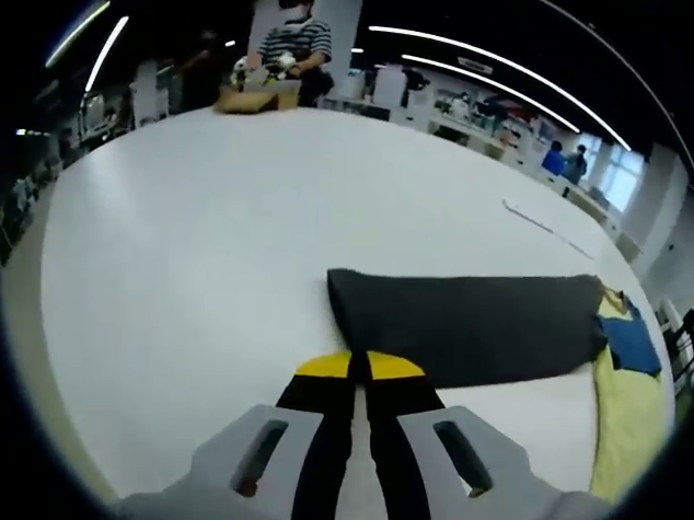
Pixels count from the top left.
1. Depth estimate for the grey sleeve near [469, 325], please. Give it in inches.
5.7 inches, roughly.
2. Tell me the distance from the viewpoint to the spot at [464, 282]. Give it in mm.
Close to 175 millimeters.
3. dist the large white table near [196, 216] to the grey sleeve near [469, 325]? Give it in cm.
I'd say 28.1 centimeters.
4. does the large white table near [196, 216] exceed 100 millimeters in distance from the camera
Yes.
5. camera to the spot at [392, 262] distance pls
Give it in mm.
The camera is 202 millimeters from the spot at [392, 262].
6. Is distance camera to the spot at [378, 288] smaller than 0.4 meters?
Yes.
